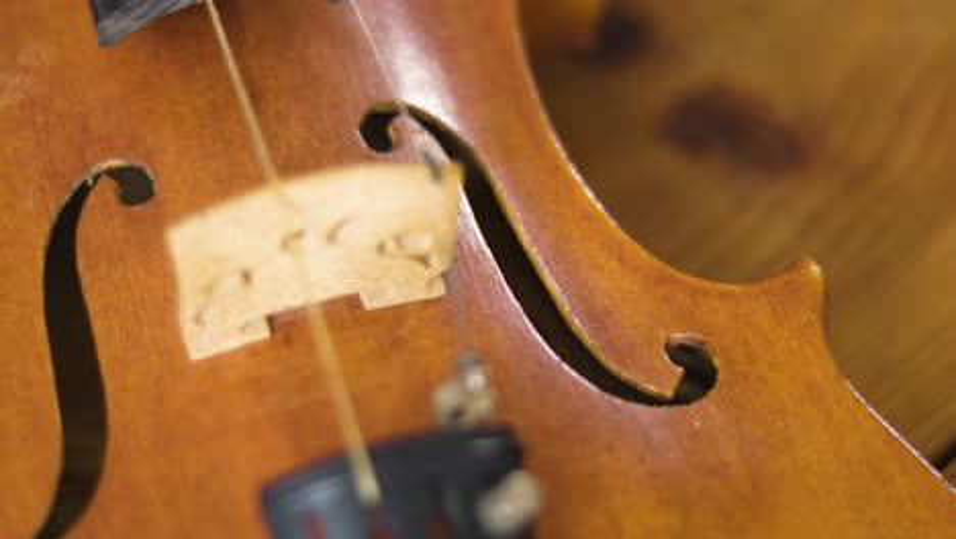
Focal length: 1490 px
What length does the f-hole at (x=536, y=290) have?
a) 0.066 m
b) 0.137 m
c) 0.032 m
a
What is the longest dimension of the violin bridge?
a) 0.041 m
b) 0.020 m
a
